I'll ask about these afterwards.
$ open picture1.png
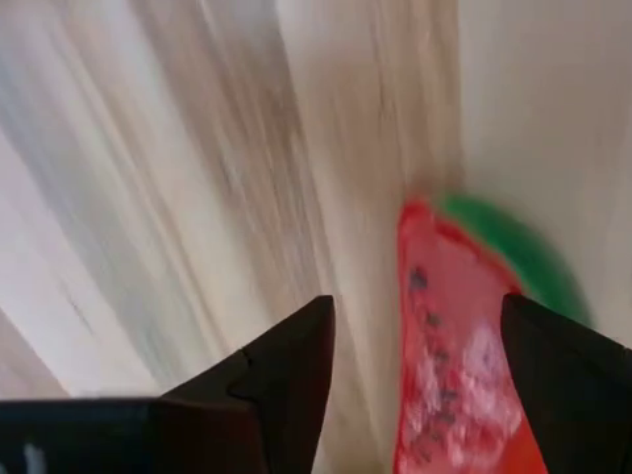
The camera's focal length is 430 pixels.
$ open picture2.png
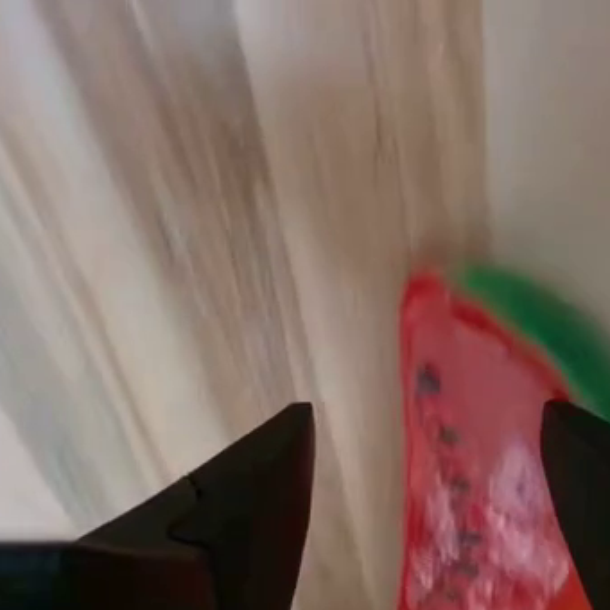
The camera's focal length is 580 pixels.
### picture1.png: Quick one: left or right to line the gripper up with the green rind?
right

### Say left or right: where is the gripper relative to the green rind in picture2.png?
left

